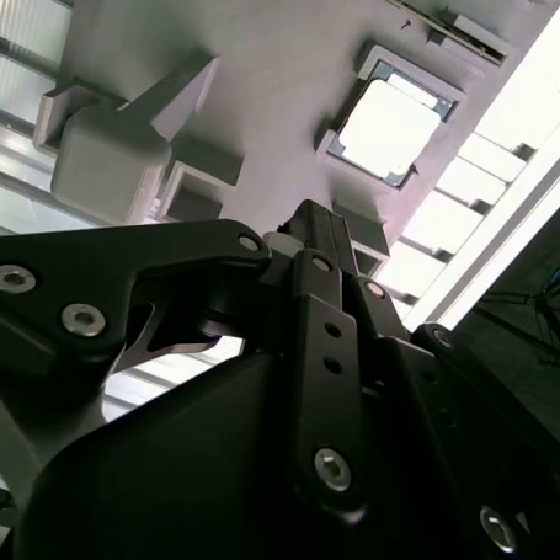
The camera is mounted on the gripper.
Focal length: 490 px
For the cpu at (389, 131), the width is 4 centimeters.
